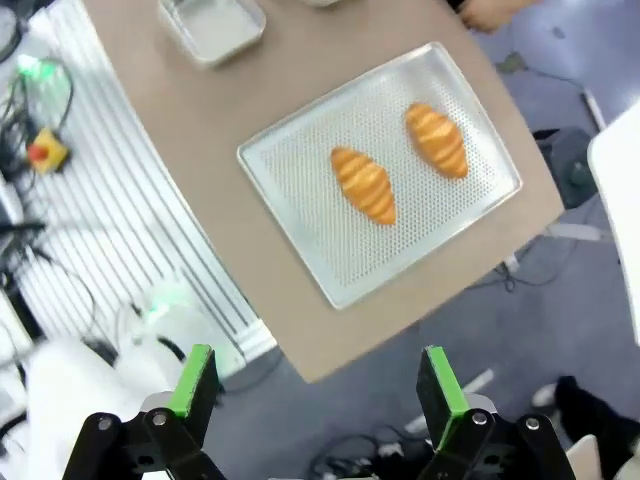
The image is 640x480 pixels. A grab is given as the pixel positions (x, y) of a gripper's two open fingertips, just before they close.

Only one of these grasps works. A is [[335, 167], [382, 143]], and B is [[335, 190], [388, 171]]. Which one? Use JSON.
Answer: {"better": "B", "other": "slips"}

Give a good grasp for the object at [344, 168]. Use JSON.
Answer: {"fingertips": [[339, 198], [389, 173]]}

